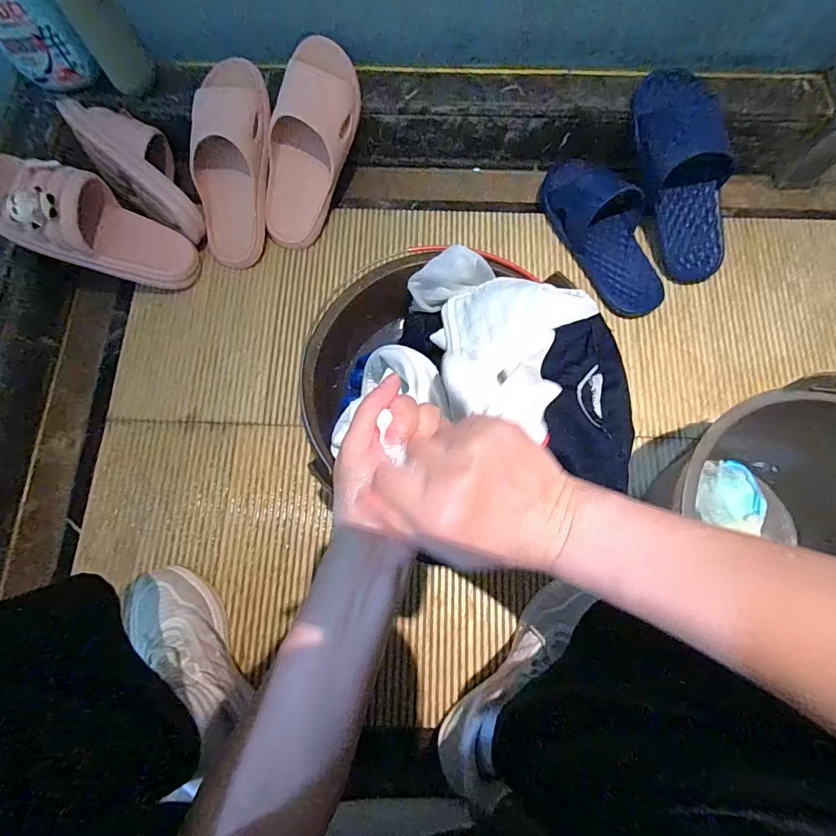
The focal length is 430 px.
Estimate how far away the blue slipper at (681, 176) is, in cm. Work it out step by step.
Edges: (672, 69), (706, 280)
True size parallel to the image plane ≈ 29.6 cm
Size in the image = √((706 − 672)² + (280 − 69)²) = 214 px
Distance = focal length × true size ÷ size in the image = 430 × 29.6 ÷ 214 = 59.5 cm
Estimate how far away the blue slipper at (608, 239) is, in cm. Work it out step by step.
Edges: (562, 163), (659, 307)
True size parallel to the image plane ≈ 25.0 cm
Size in the image = √((659 − 562)² + (307 − 163)²) = 174 px
Distance = focal length × true size ÷ size in the image = 430 × 25.0 ÷ 174 = 61.8 cm
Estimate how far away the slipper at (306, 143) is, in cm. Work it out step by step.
Edges: (335, 42), (276, 243)
True size parallel to the image plane ≈ 29.4 cm
Size in the image = √((335 − 276)² + (243 − 42)²) = 209 px
Distance = focal length × true size ÷ size in the image = 430 × 29.4 ÷ 209 = 60.5 cm
